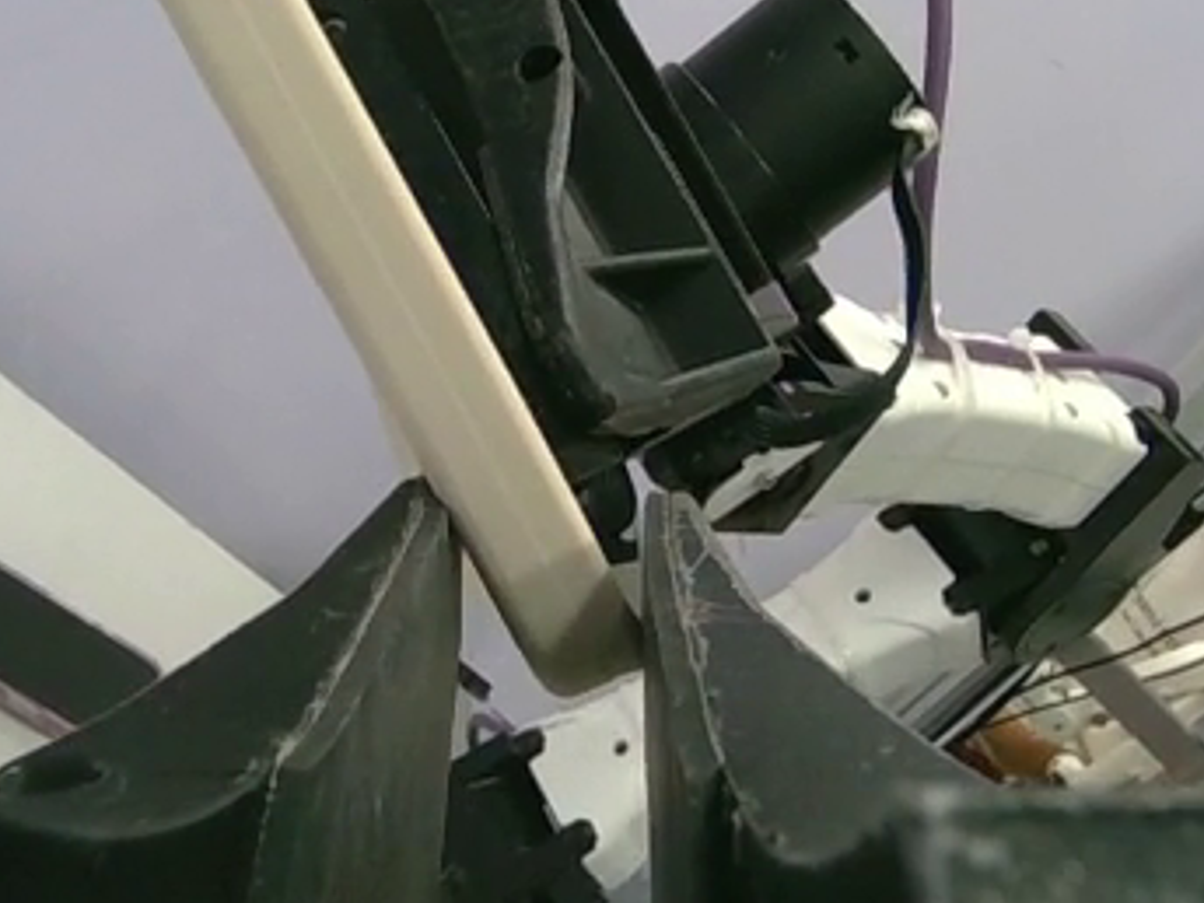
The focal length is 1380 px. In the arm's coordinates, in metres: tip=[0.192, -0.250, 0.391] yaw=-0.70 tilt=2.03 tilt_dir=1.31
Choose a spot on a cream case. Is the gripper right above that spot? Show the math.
Cream case: pixel (281, 68)
Where the gripper would land: below the picture
Offset right in the picture ~ -0.050 m
Offset up in the picture ~ -0.012 m, after correcting for the viewing angle (in raw pixels, the point is above the landing spot)
Picture right, in the arm's axes = (cos(yaw), sin(yaw)) = (cos(-0.70), sin(-0.70)) = (0.765, -0.644)
Picture up, in the arm's axes = (-sin(yaw), cos(yaw)) = (0.644, 0.765)
Move = offset right * picture right + offset up * picture up = -0.050 * (0.765, -0.644) + (-0.012) * (0.644, 0.765) = (-0.046, 0.023) m
Target = tip + move = (0.192, -0.250) + (-0.046, 0.023) = (0.146, -0.227) m
Length of the move = sqrt((-0.046)**2 + 0.023**2) = 0.051 m
Lined up (within 0.02 m)? 0.051 >= 0.02, so no
